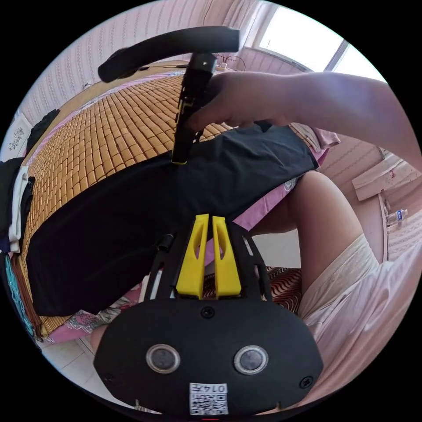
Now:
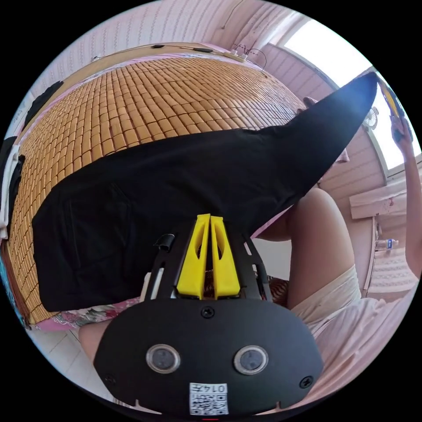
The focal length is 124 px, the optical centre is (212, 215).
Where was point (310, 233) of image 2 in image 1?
[311, 214]
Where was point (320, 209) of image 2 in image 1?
[316, 189]
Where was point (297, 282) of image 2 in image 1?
[307, 265]
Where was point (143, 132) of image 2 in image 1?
[145, 145]
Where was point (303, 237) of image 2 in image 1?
[305, 219]
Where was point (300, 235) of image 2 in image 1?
[302, 218]
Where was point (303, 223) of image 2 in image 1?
[303, 207]
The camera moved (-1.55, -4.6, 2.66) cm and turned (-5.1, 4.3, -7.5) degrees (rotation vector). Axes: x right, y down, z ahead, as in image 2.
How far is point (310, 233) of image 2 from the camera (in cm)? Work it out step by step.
In image 1: (311, 214)
Lens distortion: too large to triangulate
Depth by eye ≈ 28.6 cm
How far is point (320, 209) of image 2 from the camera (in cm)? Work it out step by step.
In image 1: (316, 189)
Lens distortion: too large to triangulate
Depth by eye ≈ 28.7 cm
